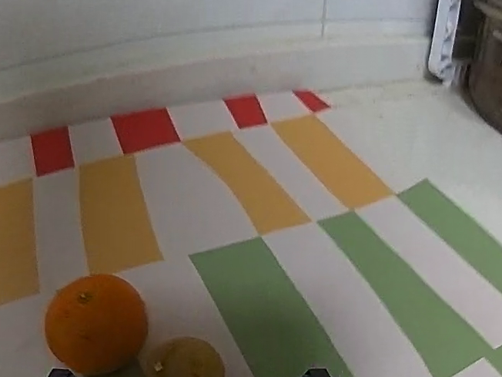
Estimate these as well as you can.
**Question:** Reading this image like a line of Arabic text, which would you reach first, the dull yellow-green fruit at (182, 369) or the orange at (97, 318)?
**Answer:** The dull yellow-green fruit.

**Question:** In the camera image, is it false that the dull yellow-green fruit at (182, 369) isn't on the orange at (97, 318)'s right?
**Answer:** Yes.

